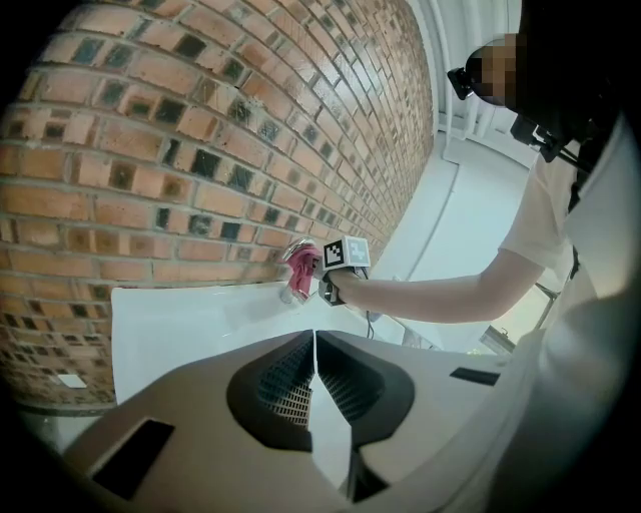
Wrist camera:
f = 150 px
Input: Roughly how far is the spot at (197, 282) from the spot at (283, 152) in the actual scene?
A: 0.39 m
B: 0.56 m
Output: A
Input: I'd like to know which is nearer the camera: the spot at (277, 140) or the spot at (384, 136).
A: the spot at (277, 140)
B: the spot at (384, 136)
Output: A
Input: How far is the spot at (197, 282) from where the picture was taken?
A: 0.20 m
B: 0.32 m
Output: B
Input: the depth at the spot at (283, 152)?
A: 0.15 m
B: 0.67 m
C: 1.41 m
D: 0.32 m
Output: D
